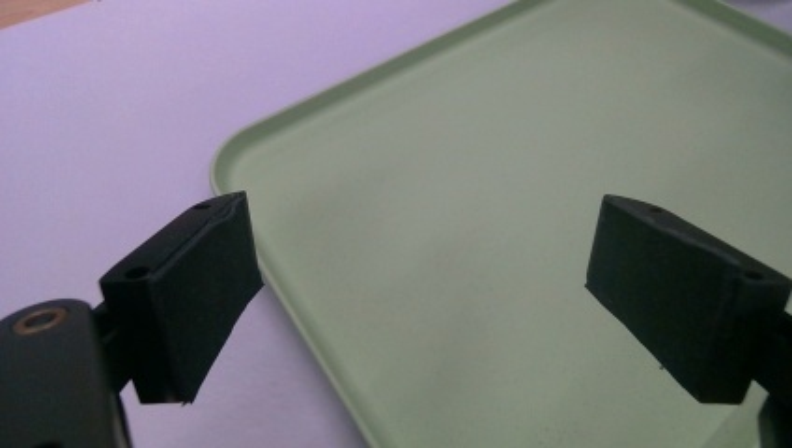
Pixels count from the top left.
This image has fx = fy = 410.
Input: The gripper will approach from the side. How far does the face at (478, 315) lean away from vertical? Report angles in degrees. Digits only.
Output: 89
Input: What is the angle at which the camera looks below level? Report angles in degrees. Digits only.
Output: 58
